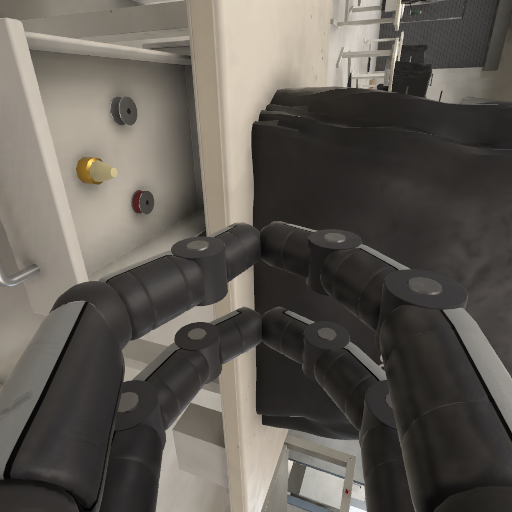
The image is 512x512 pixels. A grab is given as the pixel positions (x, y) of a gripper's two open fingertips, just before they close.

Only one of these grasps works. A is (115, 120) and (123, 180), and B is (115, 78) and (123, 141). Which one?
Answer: B

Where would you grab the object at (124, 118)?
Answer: [[117, 85], [124, 135]]

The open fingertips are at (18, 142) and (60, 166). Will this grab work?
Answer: No

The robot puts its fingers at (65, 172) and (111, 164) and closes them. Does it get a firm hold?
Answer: Yes

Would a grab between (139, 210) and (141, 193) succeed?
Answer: No

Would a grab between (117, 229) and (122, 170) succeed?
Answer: No

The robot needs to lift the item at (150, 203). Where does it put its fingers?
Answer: [[138, 222], [141, 181]]

